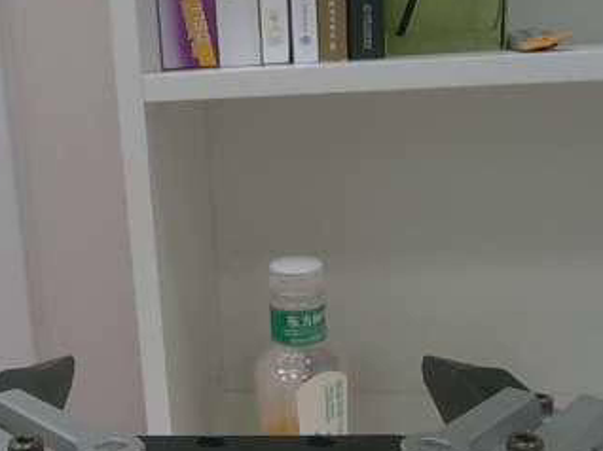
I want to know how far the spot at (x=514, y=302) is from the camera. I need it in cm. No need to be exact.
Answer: Approximately 76 cm.
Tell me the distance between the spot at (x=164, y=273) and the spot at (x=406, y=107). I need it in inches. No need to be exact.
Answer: Approximately 12 in.
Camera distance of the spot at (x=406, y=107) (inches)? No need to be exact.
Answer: Approximately 28 in.
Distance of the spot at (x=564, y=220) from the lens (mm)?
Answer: Approximately 742 mm.
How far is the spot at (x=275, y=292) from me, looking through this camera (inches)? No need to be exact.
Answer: Approximately 21 in.
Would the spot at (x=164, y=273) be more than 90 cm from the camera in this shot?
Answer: Nope.
